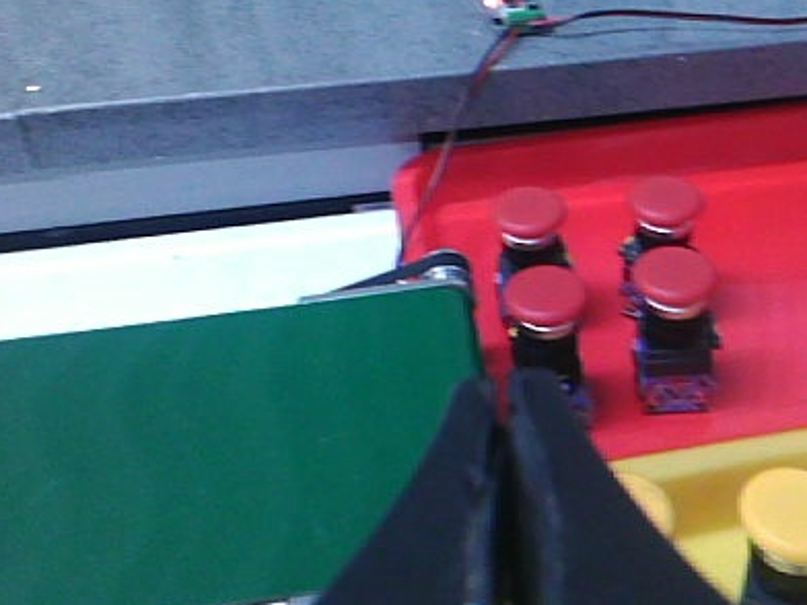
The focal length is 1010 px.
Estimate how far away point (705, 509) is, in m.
0.427
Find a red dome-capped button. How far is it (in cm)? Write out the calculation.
Location: (546, 295)
Endpoints: (505, 297), (585, 297)
Size in pixels = 585 − 505 = 80 px
Real size ≈ 3.5 cm
Depth = focal length × real size / size in pixels = 1010 × 3.5 / 80 = 44.2 cm
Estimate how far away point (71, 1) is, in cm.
68.2
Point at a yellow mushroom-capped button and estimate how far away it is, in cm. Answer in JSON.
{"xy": [797, 519], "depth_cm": 34.4}
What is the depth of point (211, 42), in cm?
62.4
